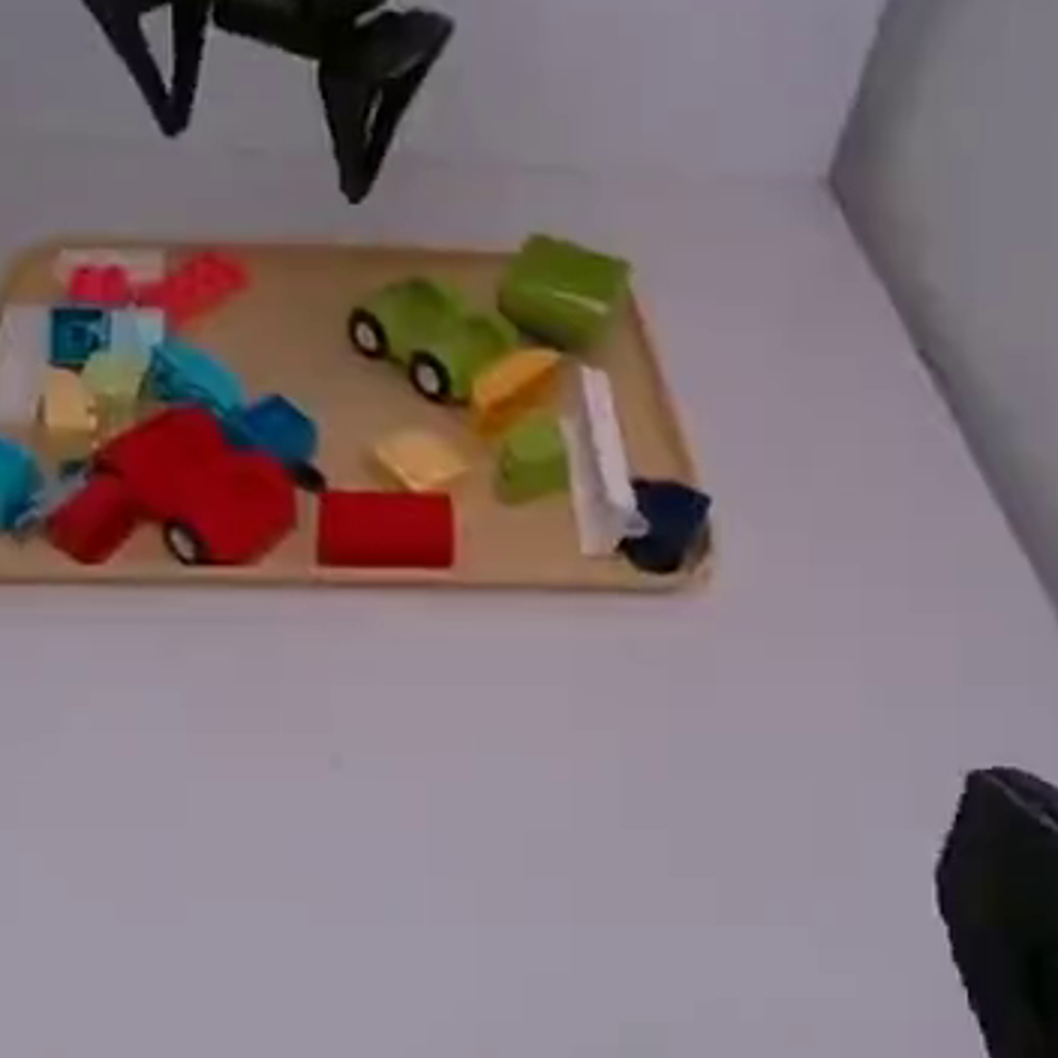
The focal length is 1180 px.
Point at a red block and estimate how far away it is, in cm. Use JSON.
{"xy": [368, 530], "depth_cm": 55.1}
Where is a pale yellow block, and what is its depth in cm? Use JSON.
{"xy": [416, 458], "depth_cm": 59.3}
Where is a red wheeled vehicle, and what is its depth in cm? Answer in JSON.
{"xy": [220, 500], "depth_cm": 55.0}
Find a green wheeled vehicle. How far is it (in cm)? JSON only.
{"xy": [416, 323], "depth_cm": 66.3}
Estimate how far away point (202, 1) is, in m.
0.503
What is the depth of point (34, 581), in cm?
54.2
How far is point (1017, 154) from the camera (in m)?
0.672
